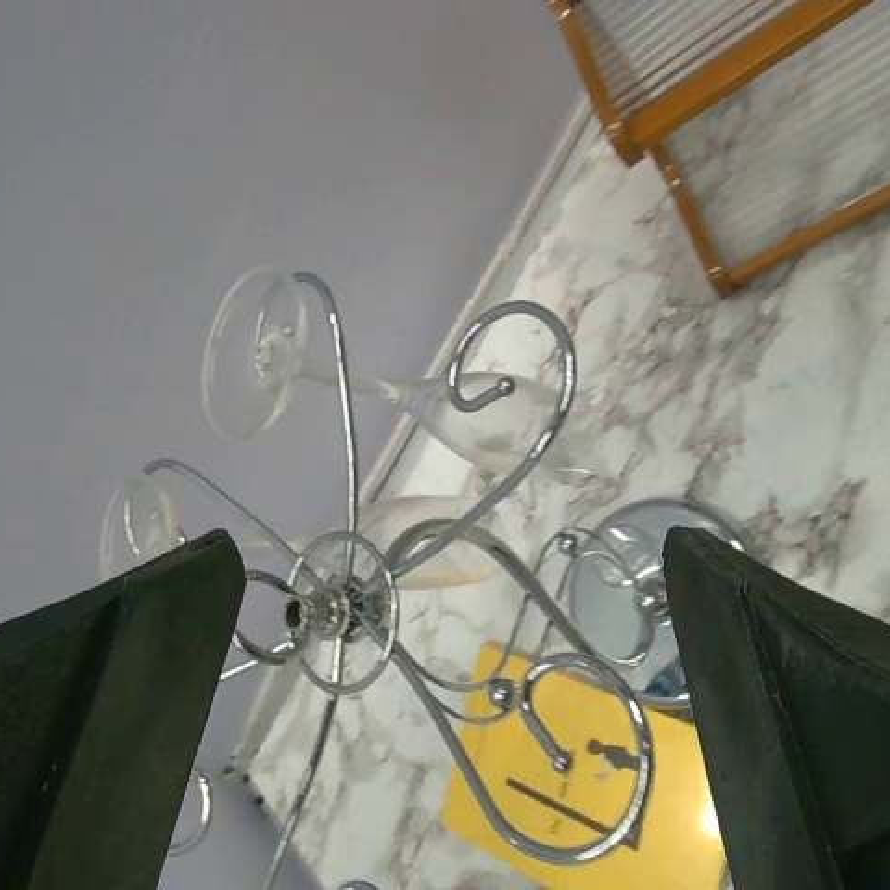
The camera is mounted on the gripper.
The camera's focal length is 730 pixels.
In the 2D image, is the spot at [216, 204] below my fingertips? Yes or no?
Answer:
No.
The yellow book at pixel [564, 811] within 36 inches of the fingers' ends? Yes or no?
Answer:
Yes.
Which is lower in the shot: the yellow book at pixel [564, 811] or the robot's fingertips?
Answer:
The yellow book at pixel [564, 811].
